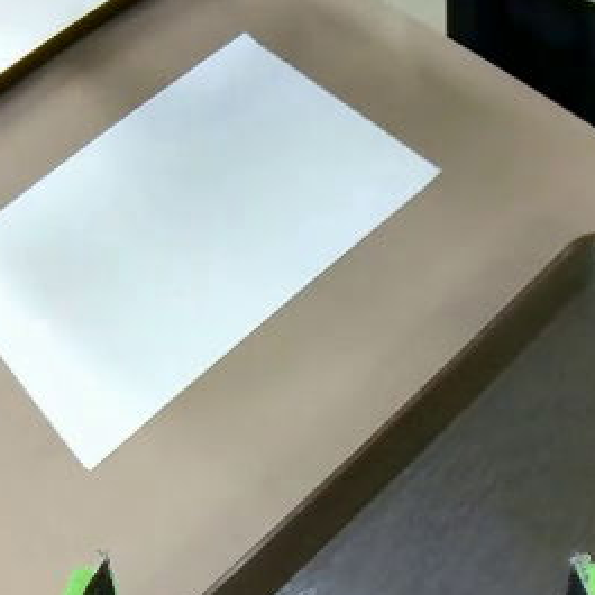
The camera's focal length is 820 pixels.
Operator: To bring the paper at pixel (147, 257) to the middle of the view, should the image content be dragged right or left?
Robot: right
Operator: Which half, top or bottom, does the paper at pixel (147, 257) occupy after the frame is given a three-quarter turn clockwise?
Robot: bottom
